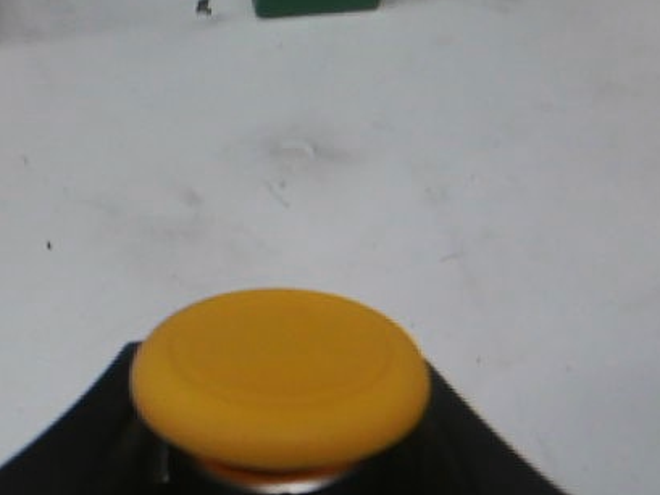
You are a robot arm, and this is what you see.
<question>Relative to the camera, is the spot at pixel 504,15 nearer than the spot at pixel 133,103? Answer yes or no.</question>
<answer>no</answer>
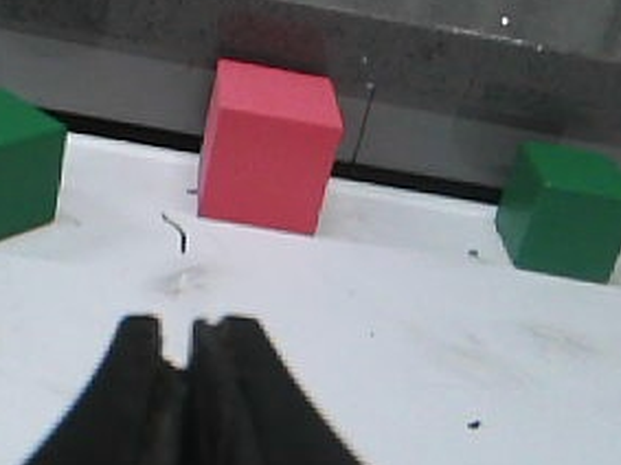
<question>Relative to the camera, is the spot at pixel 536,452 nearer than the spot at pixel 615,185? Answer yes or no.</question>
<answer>yes</answer>
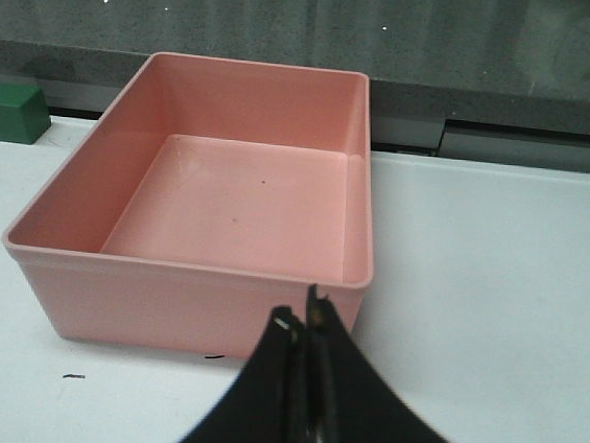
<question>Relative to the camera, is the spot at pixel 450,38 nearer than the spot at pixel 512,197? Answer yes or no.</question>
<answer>no</answer>
